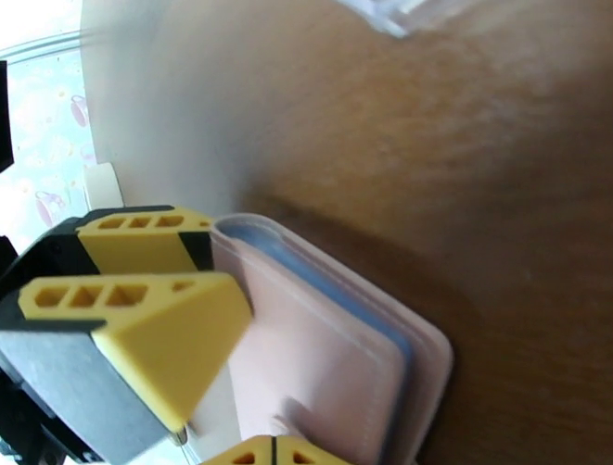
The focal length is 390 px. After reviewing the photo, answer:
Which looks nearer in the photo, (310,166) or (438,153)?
(438,153)

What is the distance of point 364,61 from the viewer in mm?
71

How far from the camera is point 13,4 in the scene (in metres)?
0.370

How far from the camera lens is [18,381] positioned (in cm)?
8.3

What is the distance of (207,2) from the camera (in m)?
0.116

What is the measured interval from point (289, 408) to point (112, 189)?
1.142 ft

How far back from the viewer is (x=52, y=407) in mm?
80

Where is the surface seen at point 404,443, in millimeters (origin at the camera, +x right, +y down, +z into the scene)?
(23, 47, 76)

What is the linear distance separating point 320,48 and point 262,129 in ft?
0.115

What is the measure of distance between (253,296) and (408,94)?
6.2 centimetres

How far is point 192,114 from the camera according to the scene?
0.152m

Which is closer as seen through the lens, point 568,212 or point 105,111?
point 568,212

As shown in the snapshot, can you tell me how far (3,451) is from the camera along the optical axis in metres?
0.076

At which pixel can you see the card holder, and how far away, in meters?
(322,374), 0.084 meters

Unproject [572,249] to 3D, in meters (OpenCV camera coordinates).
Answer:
(0.039, 0.002, 0.047)

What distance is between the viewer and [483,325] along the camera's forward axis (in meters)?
0.064

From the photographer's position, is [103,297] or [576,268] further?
[103,297]

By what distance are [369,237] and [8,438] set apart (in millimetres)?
118
